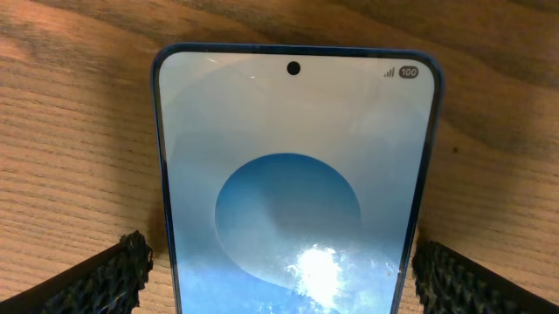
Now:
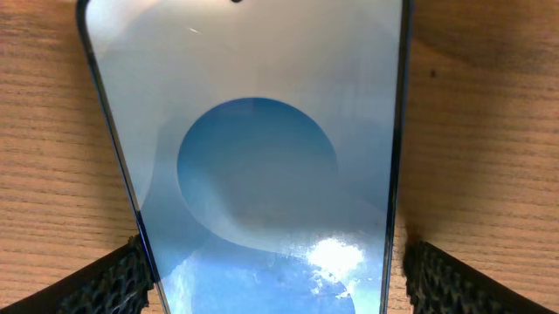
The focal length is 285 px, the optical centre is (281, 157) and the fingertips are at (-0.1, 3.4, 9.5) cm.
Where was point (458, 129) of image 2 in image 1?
[472, 200]
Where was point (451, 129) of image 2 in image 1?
[466, 199]
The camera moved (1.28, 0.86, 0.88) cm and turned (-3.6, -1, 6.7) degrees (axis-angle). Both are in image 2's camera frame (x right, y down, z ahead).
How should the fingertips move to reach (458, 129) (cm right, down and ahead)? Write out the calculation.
Match in image 1: (472, 200)
Lens distortion: small
With the camera's turn undone = (472, 200) rotated by (3.6, 1, -6.7) degrees = (481, 159)
Parallax in y = 159 - 129 = 30 px
Pixels from centre = 159 - 157 = 2 px
Depth = (focal length * move down - pixels from centre * move ahead) / parallax = (285 * 0.86 - 2 * 0.88) / 30 = (245.1 - 1.76) / 30 = 243.34 / 30 = 8.1 cm
Right of the camera = (x - centre x) * depth / focal length = (458 - 281) * 8.1 / 285 = 5.0 cm
Down from the camera = (y - centre y) * depth / focal length = (129 - 157) * 8.1 / 285 = -0.8 cm
From the fingertips = (right, down, depth) - fingertips = (5.0, -0.8, 8.1) - (-0.1, 3.4, 9.5) = (5.1, -4.2, -1.4) cm
Would closing now pinch that exact spot? no
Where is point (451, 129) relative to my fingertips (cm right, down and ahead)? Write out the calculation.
Match in image 1: (466, 199)
Lens distortion: small
With the camera's turn undone = (466, 199) rotated by (3.6, 1, -6.7) degrees = (475, 159)
Parallax in y = 159 - 129 = 30 px
Pixels from centre = 159 - 157 = 2 px
Depth = (focal length * move down - pixels from centre * move ahead) / parallax = (285 * 0.86 - 2 * 0.88) / 30 = (245.1 - 1.76) / 30 = 243.34 / 30 = 8.1 cm
Right of the camera = (x - centre x) * depth / focal length = (451 - 281) * 8.1 / 285 = 4.8 cm
Down from the camera = (y - centre y) * depth / focal length = (129 - 157) * 8.1 / 285 = -0.8 cm
From the fingertips = (right, down, depth) - fingertips = (4.8, -0.8, 8.1) - (-0.1, 3.4, 9.5) = (4.9, -4.2, -1.4) cm
Would closing now pinch that exact spot? no
